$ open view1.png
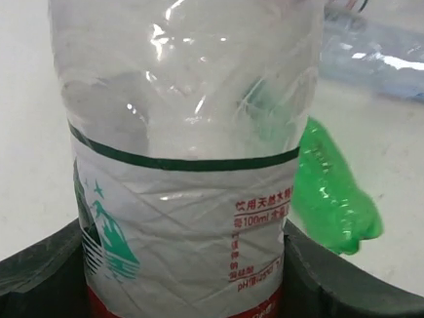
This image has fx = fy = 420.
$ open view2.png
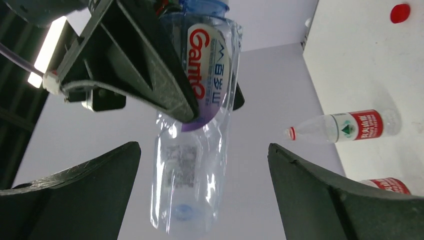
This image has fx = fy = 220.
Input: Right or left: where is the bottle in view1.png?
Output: right
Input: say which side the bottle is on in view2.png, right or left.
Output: right
